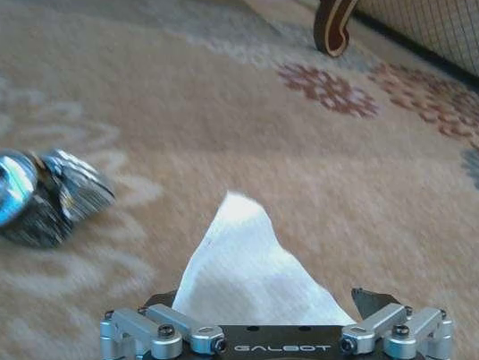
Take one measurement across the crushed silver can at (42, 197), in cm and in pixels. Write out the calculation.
Physical size ≈ 6.4 cm
Edge pixels: (42, 154), (42, 247)
Size in pixels = 247 - 154 = 93 px
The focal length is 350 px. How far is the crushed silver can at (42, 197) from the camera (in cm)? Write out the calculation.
Distance = focal length × physical size / size in pixels = 350 × 6.4 / 93 = 24.1 cm
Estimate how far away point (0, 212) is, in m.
0.225
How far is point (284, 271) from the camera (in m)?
0.227
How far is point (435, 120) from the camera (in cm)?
72.8
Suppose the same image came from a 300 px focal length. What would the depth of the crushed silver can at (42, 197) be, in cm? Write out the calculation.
Distance = focal length × physical size / size in pixels = 300 × 6.4 / 93 = 20.6 cm
